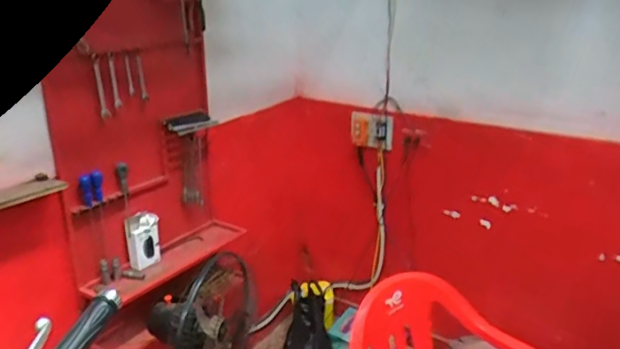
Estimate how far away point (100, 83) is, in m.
1.604
